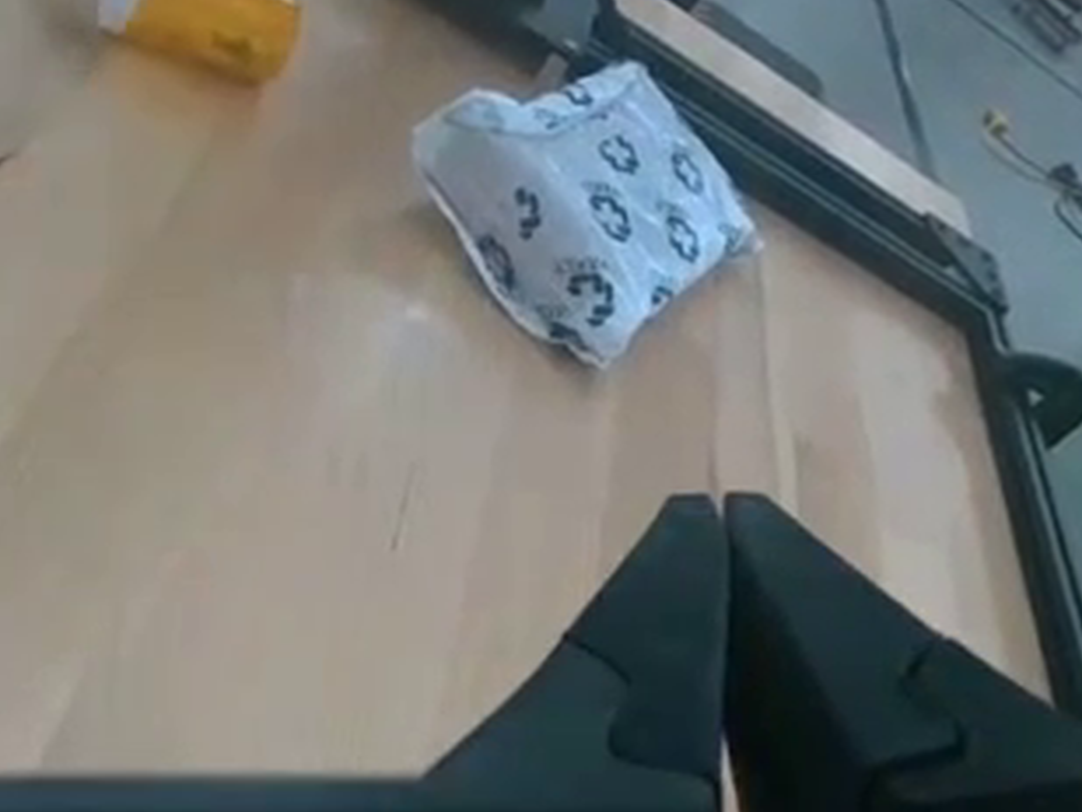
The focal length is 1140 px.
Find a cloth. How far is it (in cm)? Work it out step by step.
Location: (576, 180)
Edges: (495, 91), (668, 307)
Apparent span = sqrt((668 - 495)**2 + (307 - 91)**2) = 277 px
Physical span ~ 11.4 cm
Distance from the camera = focal length * physical span / apparent span = 1140 * 11.4 / 277 = 46.9 cm
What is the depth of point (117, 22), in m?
0.43
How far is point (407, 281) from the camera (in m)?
0.44
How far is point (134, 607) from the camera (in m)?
0.30
